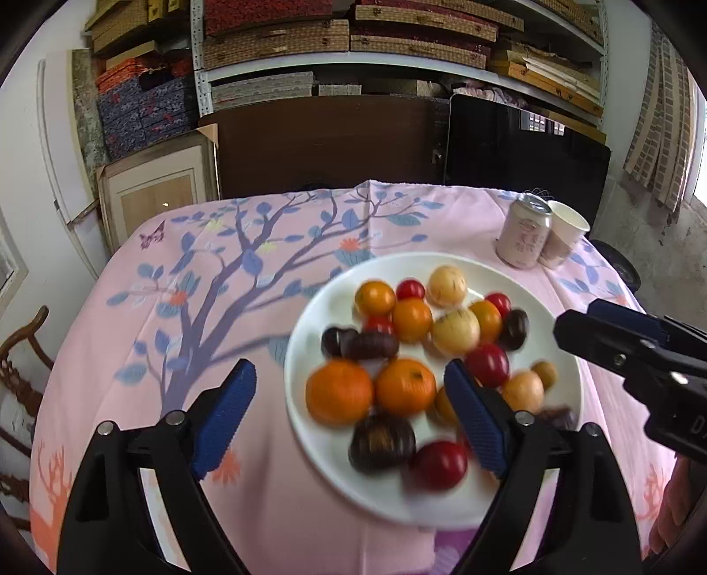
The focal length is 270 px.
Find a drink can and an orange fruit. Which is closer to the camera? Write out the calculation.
Drink can: at (526, 228), depth: about 28.4 cm
Orange fruit: at (340, 390), depth: about 16.2 cm
Compare the depths: 16.2 < 28.4
Closer: orange fruit
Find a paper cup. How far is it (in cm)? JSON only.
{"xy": [570, 226], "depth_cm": 26.3}
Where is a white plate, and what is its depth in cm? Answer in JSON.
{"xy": [460, 507], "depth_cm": 12.3}
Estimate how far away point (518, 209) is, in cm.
28.8
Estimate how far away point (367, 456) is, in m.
0.143
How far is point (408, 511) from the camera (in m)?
0.119
